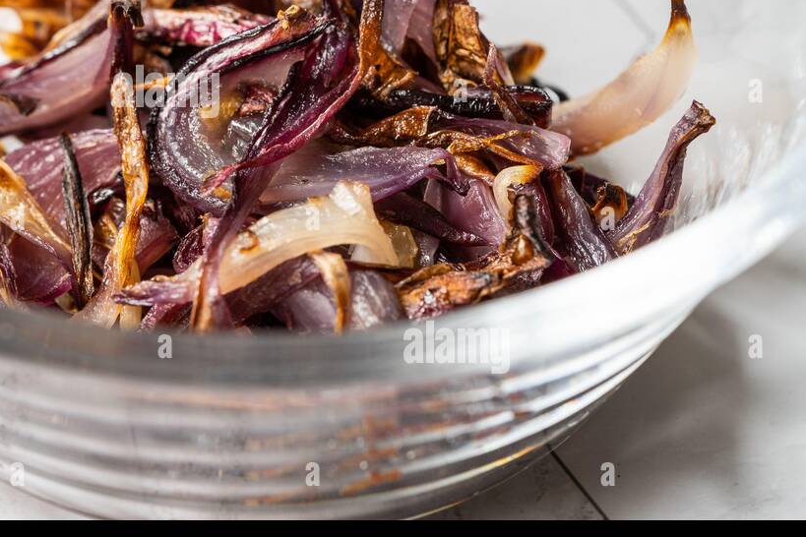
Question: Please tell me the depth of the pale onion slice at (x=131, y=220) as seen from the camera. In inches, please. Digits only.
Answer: 12

